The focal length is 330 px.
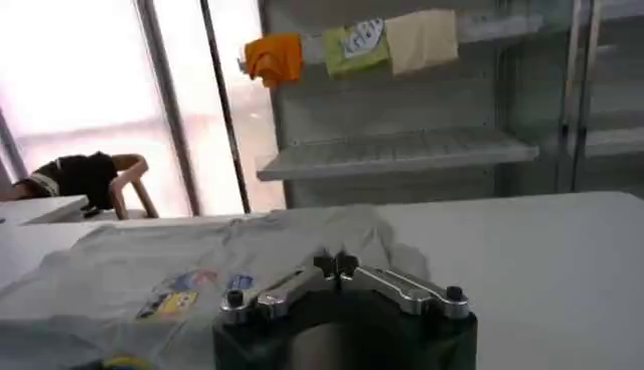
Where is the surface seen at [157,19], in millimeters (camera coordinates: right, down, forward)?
(-863, -880, 1691)

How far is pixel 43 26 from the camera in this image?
5.979 feet

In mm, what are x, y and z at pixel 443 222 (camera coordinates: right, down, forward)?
(172, 46, 487)

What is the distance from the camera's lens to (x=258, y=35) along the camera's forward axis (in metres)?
1.58

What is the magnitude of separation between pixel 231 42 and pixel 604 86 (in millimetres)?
1564

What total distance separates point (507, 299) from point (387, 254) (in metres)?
0.14

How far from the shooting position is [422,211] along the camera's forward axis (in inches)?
20.90

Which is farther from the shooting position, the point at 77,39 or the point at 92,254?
the point at 77,39

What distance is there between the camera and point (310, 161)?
1198 millimetres

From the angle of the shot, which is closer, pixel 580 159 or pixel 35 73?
pixel 580 159

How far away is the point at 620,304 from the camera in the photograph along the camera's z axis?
0.964ft

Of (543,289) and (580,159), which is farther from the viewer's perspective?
(580,159)

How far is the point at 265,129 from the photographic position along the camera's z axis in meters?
1.73

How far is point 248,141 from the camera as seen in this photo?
1.79 meters

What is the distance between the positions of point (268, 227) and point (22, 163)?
2499 millimetres

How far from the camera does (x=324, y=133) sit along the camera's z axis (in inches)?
57.71

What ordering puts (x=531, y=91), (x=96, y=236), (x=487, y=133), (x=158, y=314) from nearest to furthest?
(x=158, y=314), (x=96, y=236), (x=531, y=91), (x=487, y=133)

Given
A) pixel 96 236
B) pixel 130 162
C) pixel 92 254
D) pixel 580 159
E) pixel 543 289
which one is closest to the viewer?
pixel 543 289

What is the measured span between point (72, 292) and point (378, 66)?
2.919ft

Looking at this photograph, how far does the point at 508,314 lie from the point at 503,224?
0.19 metres

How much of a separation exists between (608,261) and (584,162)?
67.9 cm

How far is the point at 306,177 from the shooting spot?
1.13 m

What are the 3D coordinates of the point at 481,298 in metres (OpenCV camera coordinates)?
(0.152, 0.104, 0.324)
